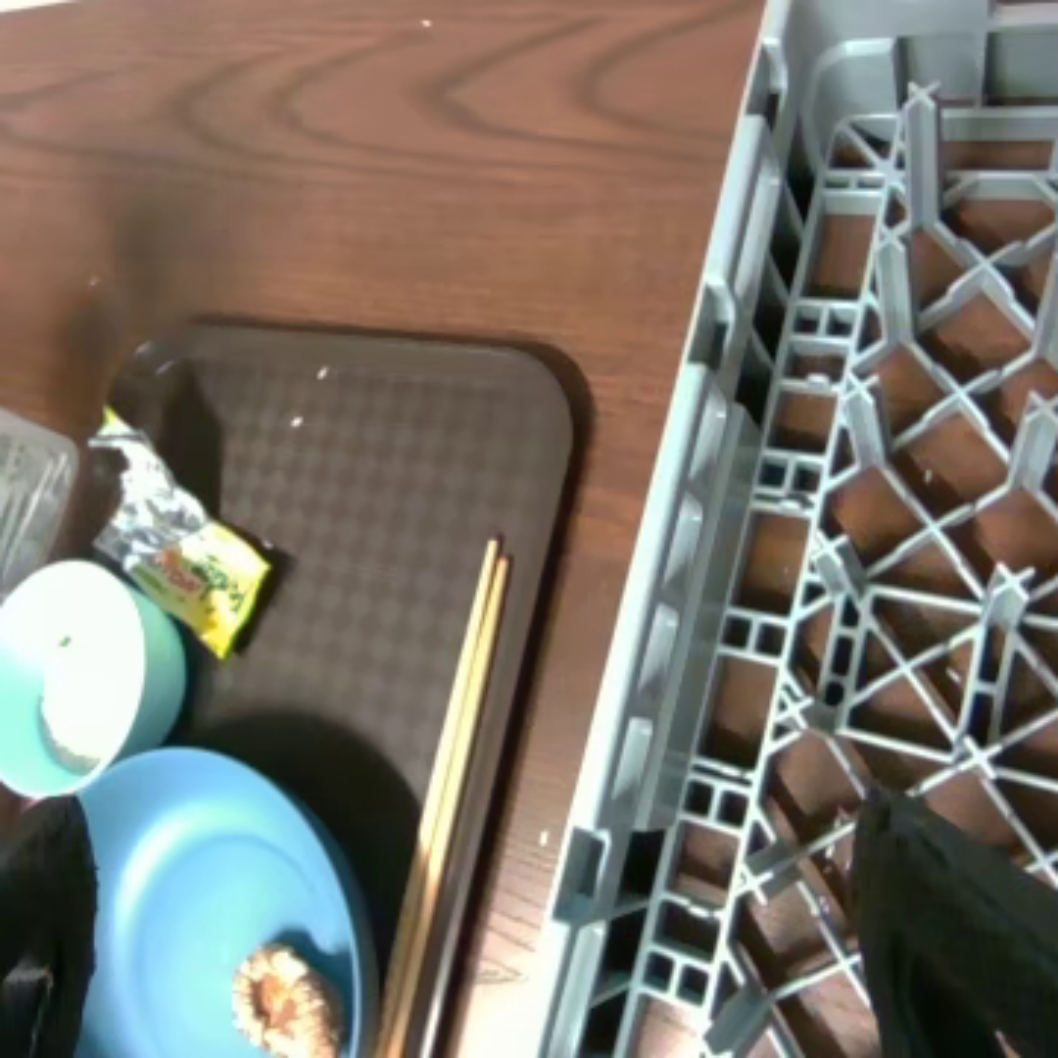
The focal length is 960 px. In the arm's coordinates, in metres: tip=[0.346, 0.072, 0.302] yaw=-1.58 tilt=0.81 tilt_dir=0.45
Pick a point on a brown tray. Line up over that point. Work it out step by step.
Brown tray: pixel (368, 445)
Where the gripper would land: (823, 819)
Gap right in the picture ~ -0.207 m
Gap up in the picture ~ 0.182 m
Picture right, in the arm's axes = (cos(yaw), sin(yaw)) = (cos(-1.58), sin(-1.58)) = (-0.009, -1.000)
Picture up, in the arm's axes = (-sin(yaw), cos(yaw)) = (1.000, -0.009)
Move = gap right * picture right + gap up * picture up = -0.207 * (-0.009, -1.000) + 0.182 * (1.000, -0.009) = (0.184, 0.205) m
New position = tip + move = (0.346, 0.072) + (0.184, 0.205) = (0.530, 0.277) m
Length of the move = sqrt(0.184**2 + 0.205**2) = 0.275 m
Lined up before moving (within 0.02 m)? 0.275 >= 0.02, so no
